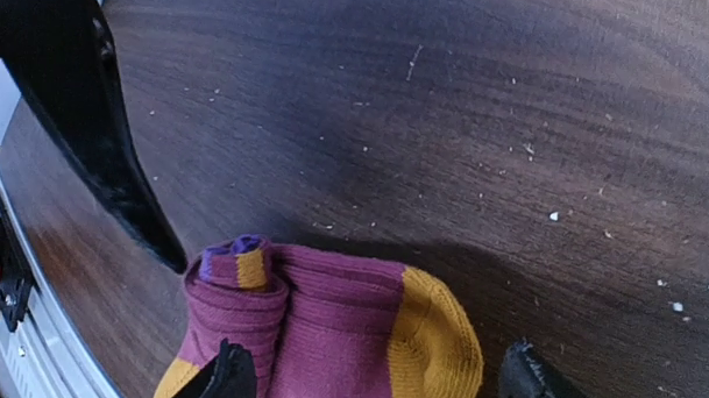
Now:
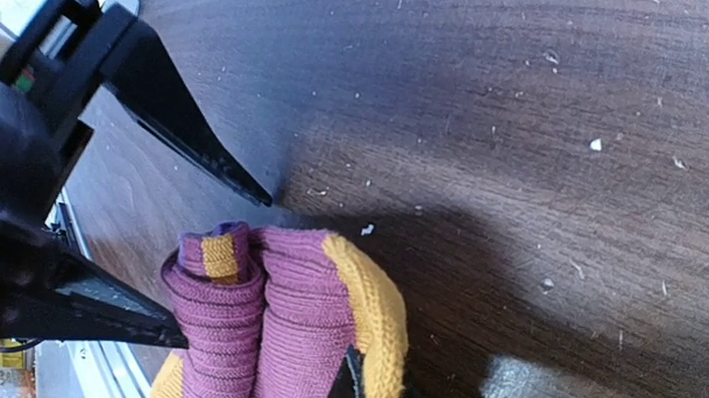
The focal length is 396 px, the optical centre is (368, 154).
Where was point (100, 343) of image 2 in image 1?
[45, 342]
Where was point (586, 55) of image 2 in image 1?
[554, 150]
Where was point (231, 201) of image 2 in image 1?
[226, 222]
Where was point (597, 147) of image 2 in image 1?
[555, 218]
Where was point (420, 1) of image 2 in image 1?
[428, 79]
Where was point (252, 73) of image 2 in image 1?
[252, 104]
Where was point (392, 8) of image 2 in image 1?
[402, 79]
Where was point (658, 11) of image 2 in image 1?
[609, 125]
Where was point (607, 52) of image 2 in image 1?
[569, 151]
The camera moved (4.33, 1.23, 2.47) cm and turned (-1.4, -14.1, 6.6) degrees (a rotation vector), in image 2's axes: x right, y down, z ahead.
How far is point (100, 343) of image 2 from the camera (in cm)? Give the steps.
In image 1: (45, 342)
Lens distortion: too large to triangulate
Depth: about 24.8 cm
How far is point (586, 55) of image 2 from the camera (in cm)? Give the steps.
In image 1: (554, 150)
Lens distortion: too large to triangulate
Depth: about 9.4 cm
